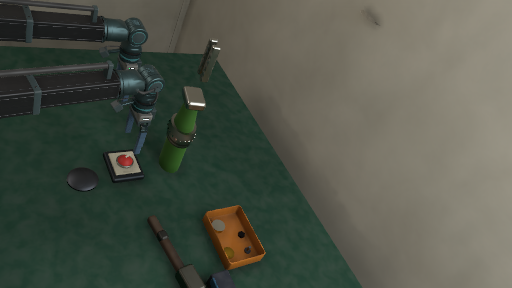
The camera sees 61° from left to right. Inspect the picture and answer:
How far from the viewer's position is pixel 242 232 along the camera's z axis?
1488mm

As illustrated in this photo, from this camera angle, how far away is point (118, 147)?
5.094 feet

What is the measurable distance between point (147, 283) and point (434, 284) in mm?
1076

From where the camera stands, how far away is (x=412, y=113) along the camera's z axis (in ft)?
5.480

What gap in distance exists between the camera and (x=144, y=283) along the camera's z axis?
1.240 m

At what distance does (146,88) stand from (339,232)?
1.237 metres

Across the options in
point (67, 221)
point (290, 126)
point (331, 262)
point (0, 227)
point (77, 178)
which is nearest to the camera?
point (0, 227)

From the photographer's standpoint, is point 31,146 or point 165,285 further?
point 31,146

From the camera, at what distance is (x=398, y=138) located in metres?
1.731

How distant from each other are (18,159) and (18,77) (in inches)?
19.01

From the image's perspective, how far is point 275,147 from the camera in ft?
7.790

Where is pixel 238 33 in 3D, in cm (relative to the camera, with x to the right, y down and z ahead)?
(-10.3, -65.0, 256.9)

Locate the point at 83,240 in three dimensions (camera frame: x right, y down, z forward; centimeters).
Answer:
(-49.7, 27.8, 125.9)

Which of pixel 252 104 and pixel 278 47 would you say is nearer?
pixel 278 47

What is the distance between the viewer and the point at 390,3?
5.605ft

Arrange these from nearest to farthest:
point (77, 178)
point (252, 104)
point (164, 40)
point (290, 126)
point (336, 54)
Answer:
point (77, 178) < point (336, 54) < point (290, 126) < point (252, 104) < point (164, 40)

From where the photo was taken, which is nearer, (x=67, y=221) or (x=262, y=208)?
(x=67, y=221)

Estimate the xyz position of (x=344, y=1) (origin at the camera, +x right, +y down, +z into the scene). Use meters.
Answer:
(0.384, -0.619, 1.896)

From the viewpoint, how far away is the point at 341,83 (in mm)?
1950

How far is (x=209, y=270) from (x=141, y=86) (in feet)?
1.964

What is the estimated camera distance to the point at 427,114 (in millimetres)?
1619

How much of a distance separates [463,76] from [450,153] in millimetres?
273

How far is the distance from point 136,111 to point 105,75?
0.172 meters
